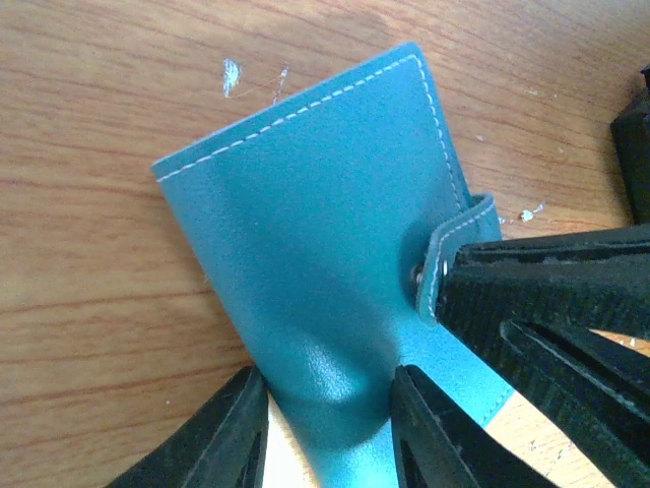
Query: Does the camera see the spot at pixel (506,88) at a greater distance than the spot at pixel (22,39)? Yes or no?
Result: Yes.
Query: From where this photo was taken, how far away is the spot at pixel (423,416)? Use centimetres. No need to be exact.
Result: 7 cm.
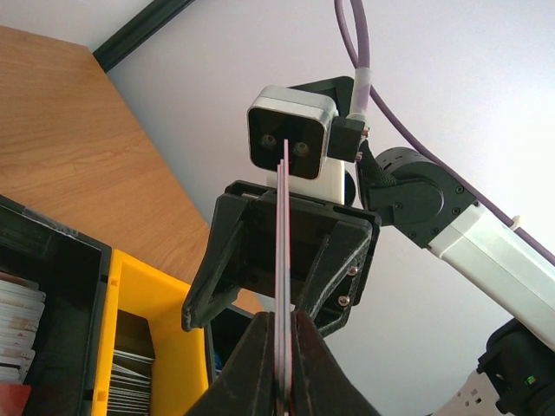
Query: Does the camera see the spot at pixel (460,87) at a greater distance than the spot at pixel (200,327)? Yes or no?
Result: Yes.
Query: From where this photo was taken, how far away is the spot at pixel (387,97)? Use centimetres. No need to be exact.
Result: 58 cm.
